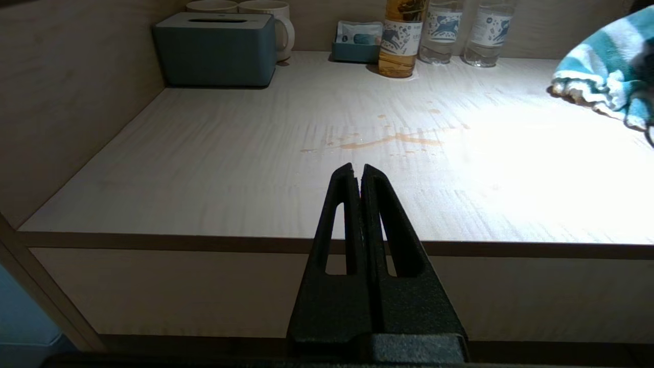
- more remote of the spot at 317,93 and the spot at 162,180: the spot at 317,93
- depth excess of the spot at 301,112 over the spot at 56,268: 14 centimetres
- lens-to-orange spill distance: 39 centimetres
